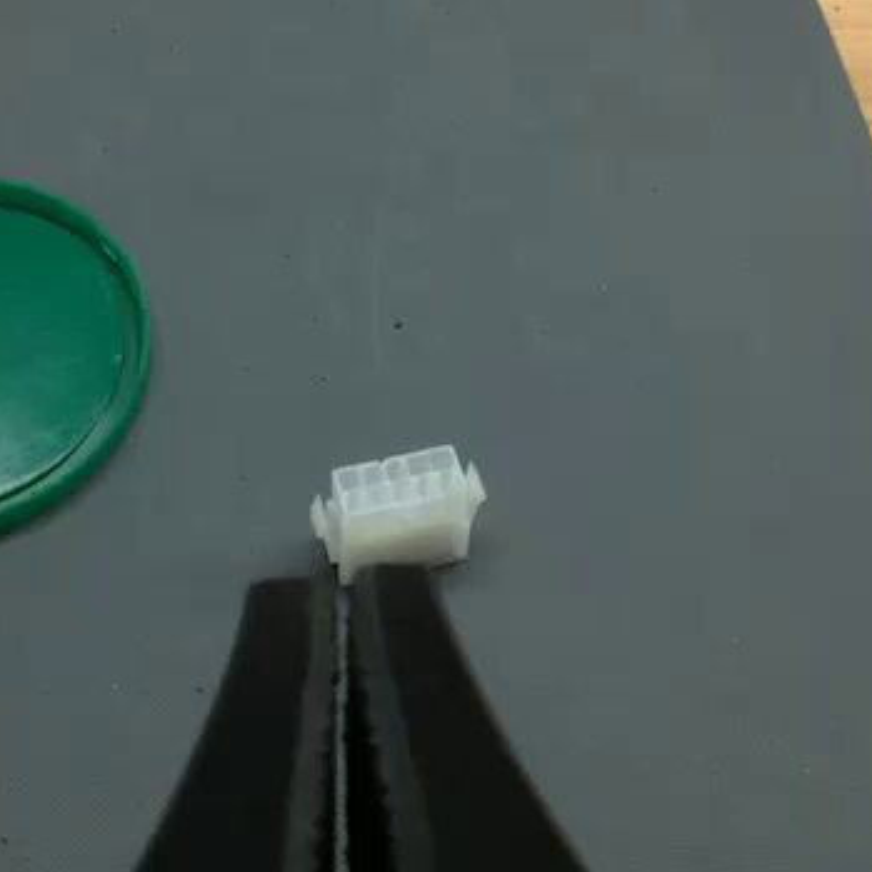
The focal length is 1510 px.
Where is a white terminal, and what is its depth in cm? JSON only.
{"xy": [406, 505], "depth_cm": 26.4}
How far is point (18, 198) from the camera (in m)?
0.33
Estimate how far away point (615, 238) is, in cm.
32.2
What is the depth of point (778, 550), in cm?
27.6
